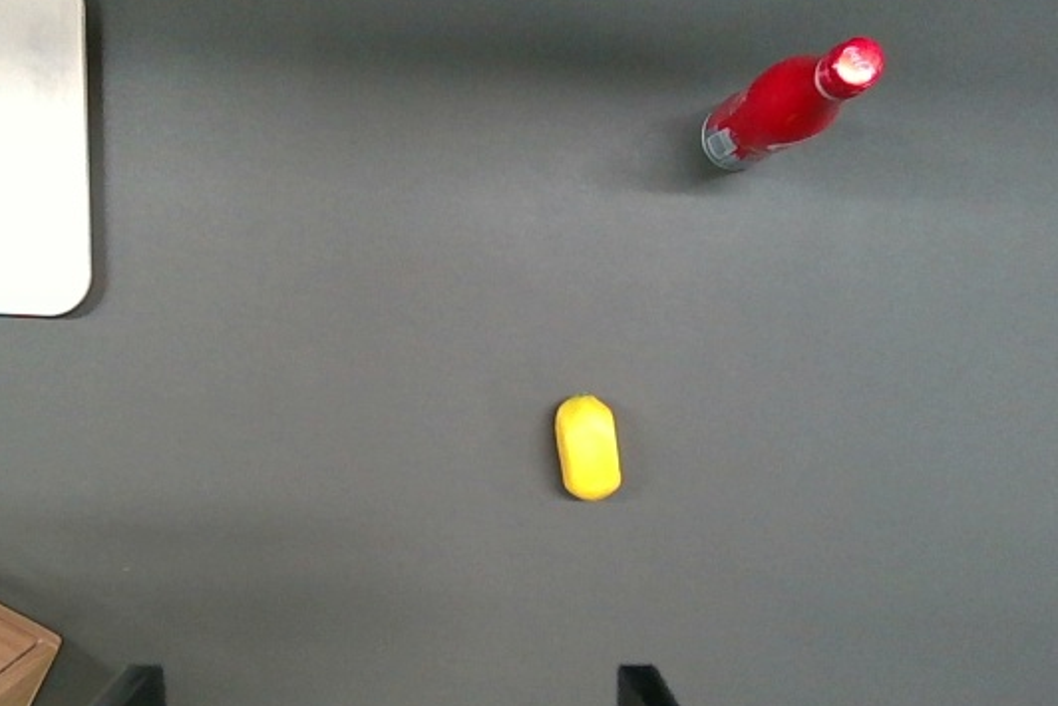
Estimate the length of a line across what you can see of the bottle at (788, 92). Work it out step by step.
Actual span ~ 4.7 cm
Opposite edges: (776, 67), (810, 136)
Apparent span = sqrt((810 - 776)**2 + (136 - 67)**2) = 77 px
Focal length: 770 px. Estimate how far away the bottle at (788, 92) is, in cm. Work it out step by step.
Depth = focal length * actual span / apparent span = 770 * 4.7 / 77 = 47.0 cm
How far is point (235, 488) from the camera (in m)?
0.633
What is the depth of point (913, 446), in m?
0.617
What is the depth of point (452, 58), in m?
0.579
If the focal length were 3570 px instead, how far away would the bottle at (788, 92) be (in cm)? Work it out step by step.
Depth = focal length * actual span / apparent span = 3570 * 4.7 / 77 = 217.9 cm
